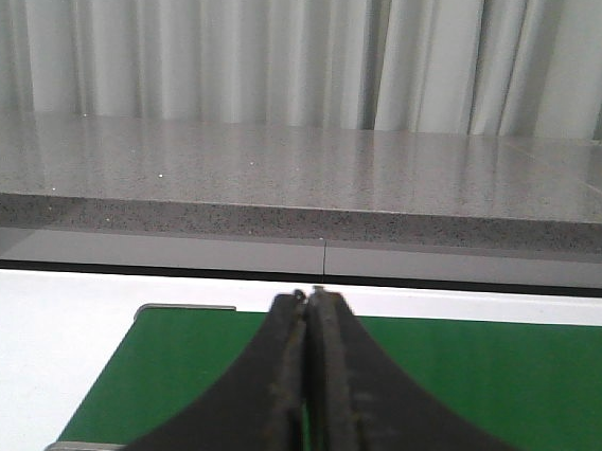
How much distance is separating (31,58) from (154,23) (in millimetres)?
266

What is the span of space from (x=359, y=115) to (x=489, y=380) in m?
0.810

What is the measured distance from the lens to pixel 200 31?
1.032 metres

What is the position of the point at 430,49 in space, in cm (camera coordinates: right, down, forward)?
(25.8, -35.1, 102.5)

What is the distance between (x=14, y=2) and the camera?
1027 mm

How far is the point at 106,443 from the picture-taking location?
0.286 meters

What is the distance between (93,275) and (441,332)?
428 millimetres

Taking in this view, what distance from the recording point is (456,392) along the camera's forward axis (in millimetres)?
338

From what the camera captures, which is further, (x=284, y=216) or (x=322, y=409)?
(x=284, y=216)

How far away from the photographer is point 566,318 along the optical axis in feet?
1.890

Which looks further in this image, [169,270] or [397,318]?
[169,270]

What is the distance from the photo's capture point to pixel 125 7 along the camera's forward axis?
1.016 m

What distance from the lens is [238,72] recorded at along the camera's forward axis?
106.3cm

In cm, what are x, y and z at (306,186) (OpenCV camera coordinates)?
(0.8, -5.1, 68.3)

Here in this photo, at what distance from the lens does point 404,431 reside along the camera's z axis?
0.067 meters

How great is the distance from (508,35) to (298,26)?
412mm

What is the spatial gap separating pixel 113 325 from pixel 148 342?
0.172 m

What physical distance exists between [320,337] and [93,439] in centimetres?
24.1

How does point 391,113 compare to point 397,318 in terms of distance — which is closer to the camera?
point 397,318

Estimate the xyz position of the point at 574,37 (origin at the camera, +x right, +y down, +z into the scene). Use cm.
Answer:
(53.0, -36.4, 99.7)

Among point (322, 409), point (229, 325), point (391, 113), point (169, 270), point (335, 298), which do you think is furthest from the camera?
point (391, 113)

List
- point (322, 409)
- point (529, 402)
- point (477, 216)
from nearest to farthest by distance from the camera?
point (322, 409), point (529, 402), point (477, 216)

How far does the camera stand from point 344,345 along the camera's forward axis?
92mm
